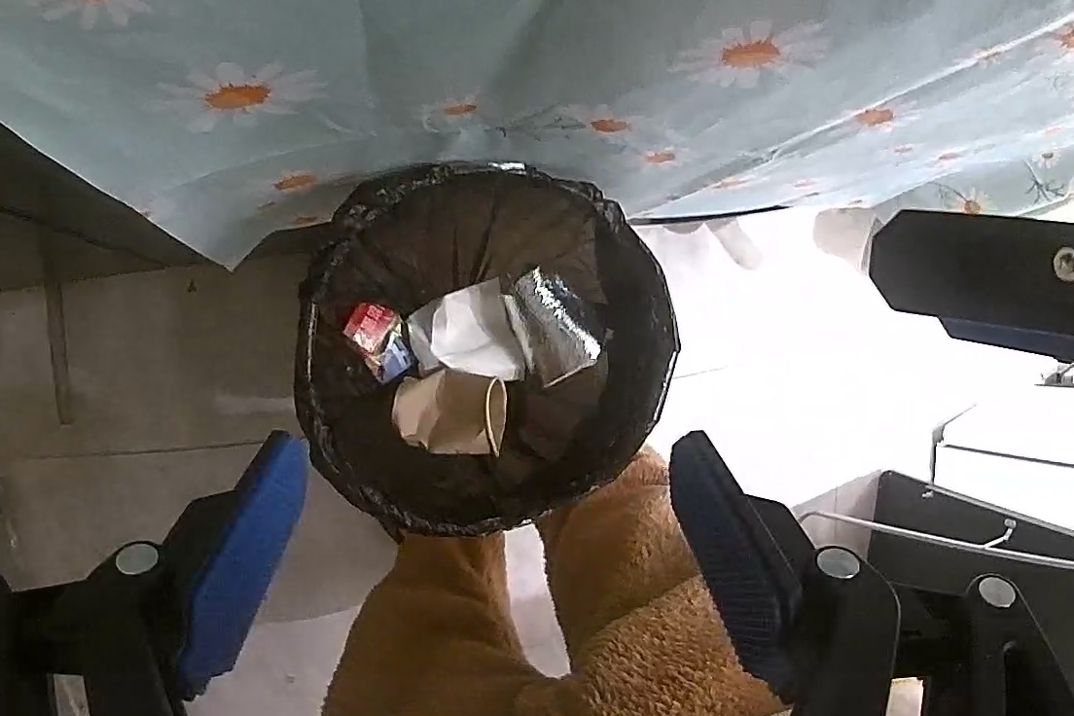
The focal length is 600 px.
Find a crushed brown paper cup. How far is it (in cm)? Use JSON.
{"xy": [448, 411], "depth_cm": 43.7}
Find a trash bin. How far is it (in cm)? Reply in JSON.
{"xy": [427, 232], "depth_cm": 43.0}
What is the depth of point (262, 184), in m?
0.316
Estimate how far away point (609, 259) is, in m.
0.423
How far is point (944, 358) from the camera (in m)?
1.205
